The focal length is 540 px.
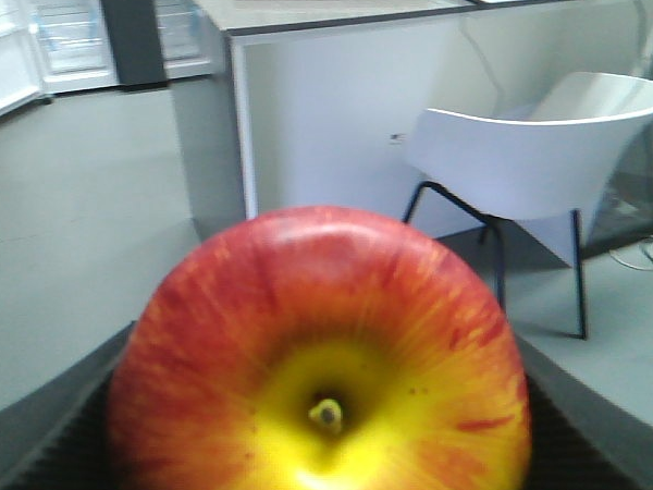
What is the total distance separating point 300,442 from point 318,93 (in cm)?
127.8

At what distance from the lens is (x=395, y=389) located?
0.289ft

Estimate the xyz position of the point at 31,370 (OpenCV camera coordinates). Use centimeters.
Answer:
(-80.8, 34.4, 148.9)

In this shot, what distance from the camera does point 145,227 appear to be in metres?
2.010

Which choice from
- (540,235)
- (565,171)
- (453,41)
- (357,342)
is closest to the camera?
(357,342)

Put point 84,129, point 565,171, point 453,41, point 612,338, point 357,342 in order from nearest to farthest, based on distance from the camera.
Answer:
point 357,342 < point 565,171 < point 453,41 < point 612,338 < point 84,129

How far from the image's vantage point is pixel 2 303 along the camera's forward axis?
1688mm

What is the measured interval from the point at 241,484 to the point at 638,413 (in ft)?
5.419

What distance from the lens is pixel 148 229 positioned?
2005mm

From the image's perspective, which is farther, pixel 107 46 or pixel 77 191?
pixel 107 46

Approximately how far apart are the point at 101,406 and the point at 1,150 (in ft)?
9.144

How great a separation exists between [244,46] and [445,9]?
0.420 m

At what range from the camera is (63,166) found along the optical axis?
2.345 meters

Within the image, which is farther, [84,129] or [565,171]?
[84,129]

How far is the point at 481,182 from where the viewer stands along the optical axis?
127.2cm

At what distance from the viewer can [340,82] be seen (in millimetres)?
1323

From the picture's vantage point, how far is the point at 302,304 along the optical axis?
0.286ft

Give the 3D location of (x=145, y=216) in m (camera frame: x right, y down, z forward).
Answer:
(-0.697, -0.112, 2.065)

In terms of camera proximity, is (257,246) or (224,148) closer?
(257,246)

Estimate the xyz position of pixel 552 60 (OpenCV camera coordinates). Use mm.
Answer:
(672, -551, 1599)

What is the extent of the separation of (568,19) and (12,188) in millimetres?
2122

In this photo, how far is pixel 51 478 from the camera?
0.072m

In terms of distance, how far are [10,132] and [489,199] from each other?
233.6cm
